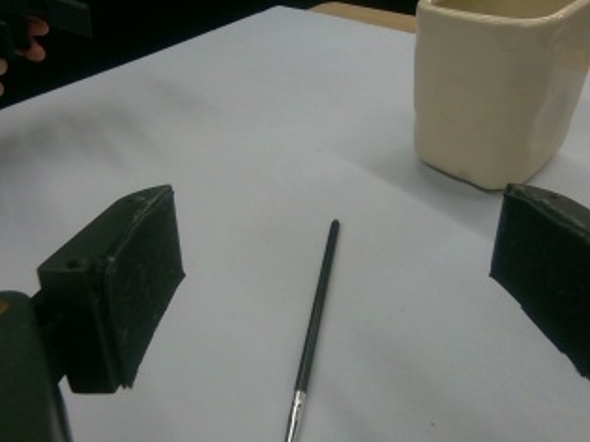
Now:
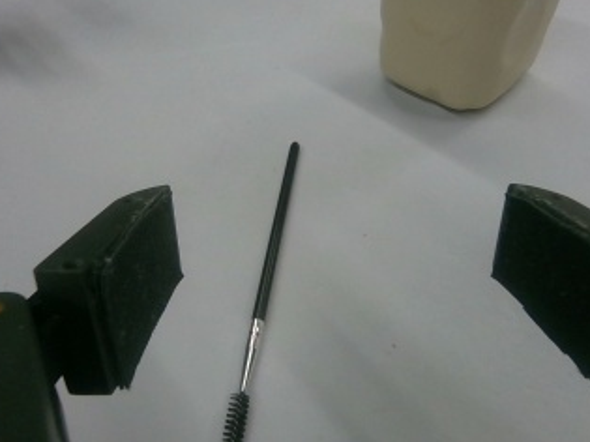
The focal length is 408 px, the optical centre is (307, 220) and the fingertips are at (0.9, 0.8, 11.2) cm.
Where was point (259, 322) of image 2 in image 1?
[301, 394]
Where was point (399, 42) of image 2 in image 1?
[432, 129]
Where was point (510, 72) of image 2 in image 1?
[539, 154]
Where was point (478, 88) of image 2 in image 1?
[509, 168]
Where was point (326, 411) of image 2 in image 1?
out of view
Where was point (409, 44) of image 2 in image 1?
[441, 131]
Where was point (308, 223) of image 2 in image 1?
[347, 298]
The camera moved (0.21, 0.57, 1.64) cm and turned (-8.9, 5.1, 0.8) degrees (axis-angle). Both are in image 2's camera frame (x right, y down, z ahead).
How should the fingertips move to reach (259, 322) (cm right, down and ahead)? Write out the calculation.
In image 1: (301, 394)
Lens distortion: small
With the camera's turn undone = (301, 394) rotated by (8.9, -5.1, -0.8) degrees = (268, 324)
Disparity in x = 268 - 259 = 9 px, too small to triangulate
Depth by eye: about 17.4 cm
Right of the camera = (x - centre x) * depth / focal length = (259 - 307) * 17.4 / 408 = -2.0 cm
Down from the camera = (y - centre y) * depth / focal length = (322 - 220) * 17.4 / 408 = 4.3 cm
Offset = (right, down, depth) - fingertips = (-2.0, 4.3, 17.4) - (0.9, 0.8, 11.2) = (-2.9, 3.5, 6.2) cm
Between the fingers? no
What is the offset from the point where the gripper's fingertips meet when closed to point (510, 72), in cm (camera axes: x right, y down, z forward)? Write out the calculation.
In image 1: (539, 154)
Lens distortion: small, but the shift is too small to rely on once the turn is undone
Depth by eye: about 23.4 cm
Right of the camera: about 11.8 cm
Down from the camera: about -8.6 cm
Offset = (right, down, depth) - fingertips = (11.8, -8.6, 23.4) - (0.9, 0.8, 11.2) = (10.9, -9.4, 12.2) cm
Between the fingers? no
